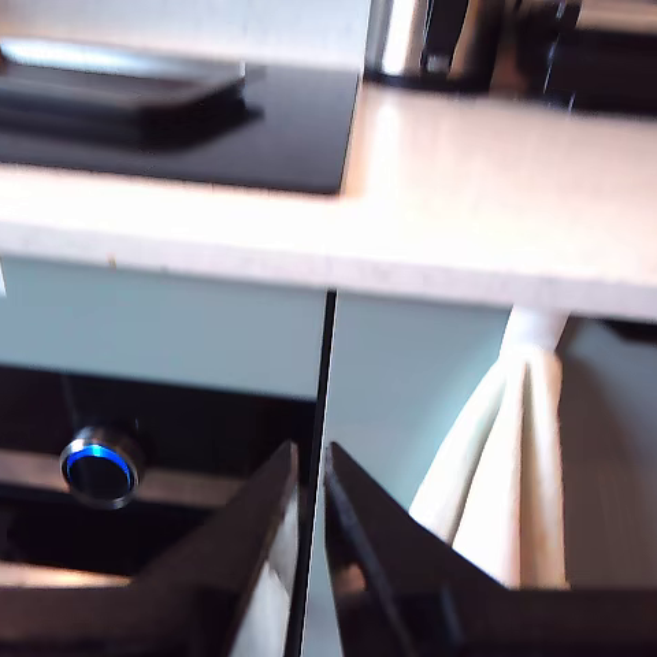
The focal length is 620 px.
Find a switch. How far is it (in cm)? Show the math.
Pixel: (101, 467)
Edges: (64, 451), (139, 483)
Apparent span = sqrt((139 - 64)^2 + (483 - 451)^2) = 82 px
Physical span ≈ 5.2 cm
Distance = focal length * physical span / apparent span = 620 * 5.2 / 82 = 39.3 cm
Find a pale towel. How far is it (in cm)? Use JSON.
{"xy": [497, 467], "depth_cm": 32.8}
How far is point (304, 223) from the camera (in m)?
0.329
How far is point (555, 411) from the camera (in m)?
0.324
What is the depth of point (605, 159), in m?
0.489
